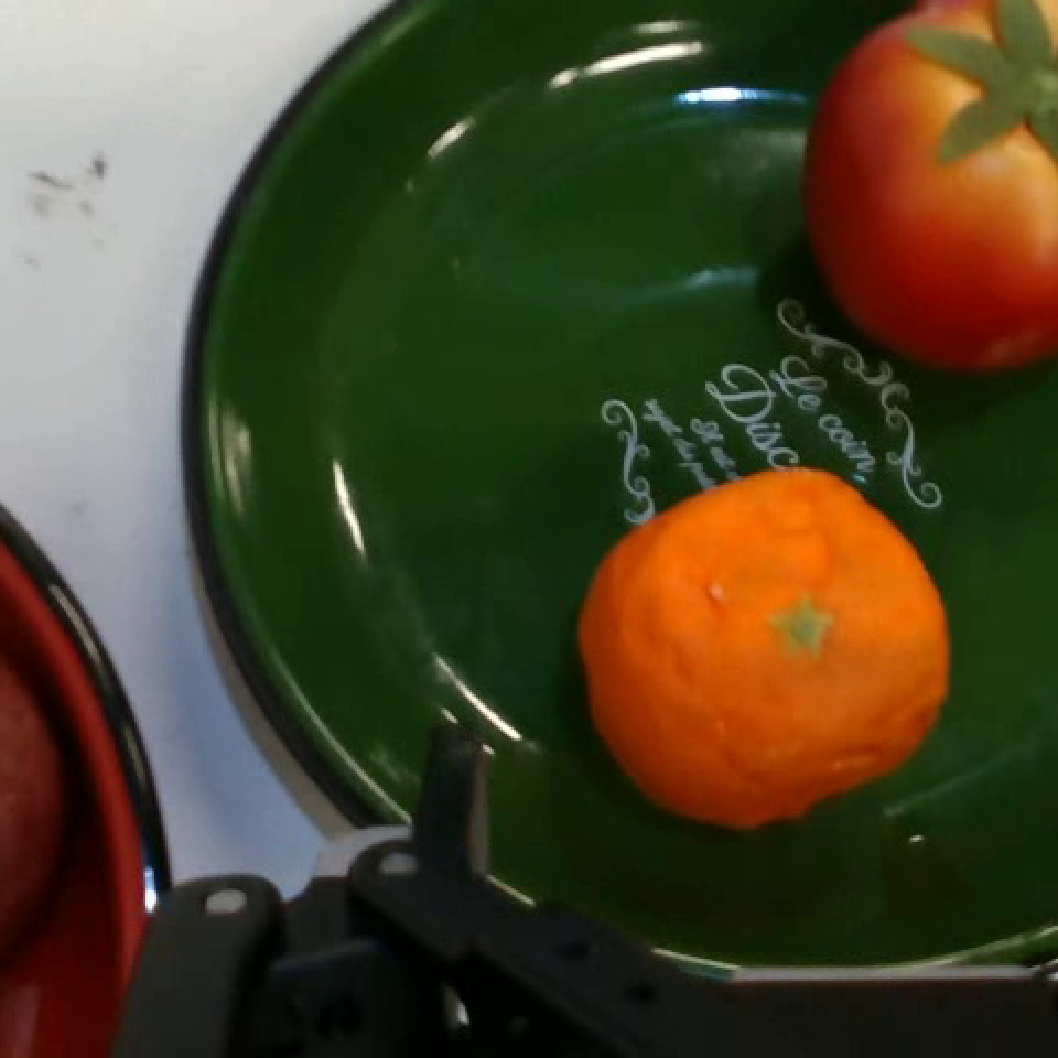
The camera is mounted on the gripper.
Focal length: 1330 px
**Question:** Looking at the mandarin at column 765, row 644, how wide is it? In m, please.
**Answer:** 0.062 m

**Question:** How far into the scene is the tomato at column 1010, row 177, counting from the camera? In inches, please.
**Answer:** 9.1 in

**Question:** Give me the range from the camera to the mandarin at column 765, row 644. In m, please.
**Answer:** 0.211 m

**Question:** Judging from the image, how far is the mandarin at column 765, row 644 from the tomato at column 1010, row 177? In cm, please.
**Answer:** 9.2 cm

